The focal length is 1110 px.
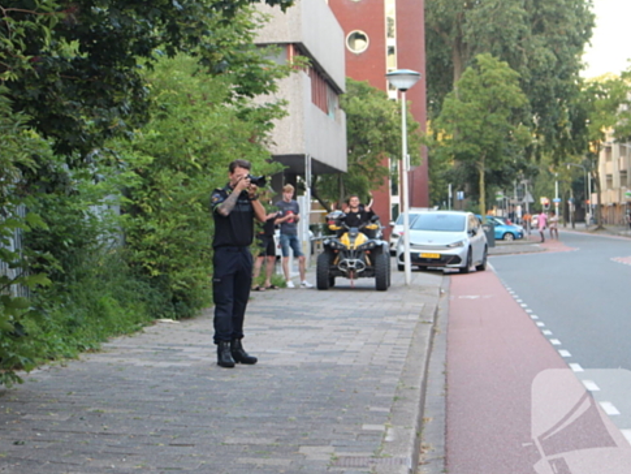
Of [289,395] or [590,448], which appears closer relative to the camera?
[590,448]

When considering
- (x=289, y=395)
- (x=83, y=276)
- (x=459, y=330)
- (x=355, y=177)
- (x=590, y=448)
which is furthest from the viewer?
(x=355, y=177)

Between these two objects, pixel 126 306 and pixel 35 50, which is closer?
pixel 35 50

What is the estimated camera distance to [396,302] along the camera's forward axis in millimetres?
18003

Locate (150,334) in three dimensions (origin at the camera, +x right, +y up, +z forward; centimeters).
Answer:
(-180, -106, 1211)

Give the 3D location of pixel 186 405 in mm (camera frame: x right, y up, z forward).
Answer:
(-870, -1138, 7529)

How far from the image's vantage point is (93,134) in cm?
742

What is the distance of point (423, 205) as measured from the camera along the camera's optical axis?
7135 centimetres

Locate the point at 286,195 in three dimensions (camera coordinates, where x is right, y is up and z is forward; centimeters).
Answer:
(-51, 73, 1983)

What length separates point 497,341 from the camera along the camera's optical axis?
13.2 metres

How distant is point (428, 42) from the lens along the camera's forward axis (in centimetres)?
6268

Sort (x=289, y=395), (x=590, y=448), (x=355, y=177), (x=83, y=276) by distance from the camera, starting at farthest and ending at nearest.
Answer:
(x=355, y=177) → (x=83, y=276) → (x=289, y=395) → (x=590, y=448)

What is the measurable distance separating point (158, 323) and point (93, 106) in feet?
20.3

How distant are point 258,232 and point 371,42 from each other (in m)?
47.7

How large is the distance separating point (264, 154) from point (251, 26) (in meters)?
2.19

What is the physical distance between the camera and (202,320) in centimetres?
1398

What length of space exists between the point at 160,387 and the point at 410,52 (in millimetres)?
57453

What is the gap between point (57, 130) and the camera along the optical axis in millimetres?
7232

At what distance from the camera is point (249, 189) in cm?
944

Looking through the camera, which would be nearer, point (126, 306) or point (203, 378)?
point (203, 378)

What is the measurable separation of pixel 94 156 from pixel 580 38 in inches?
2063

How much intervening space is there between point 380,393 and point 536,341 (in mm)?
5158

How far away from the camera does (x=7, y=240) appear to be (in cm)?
765
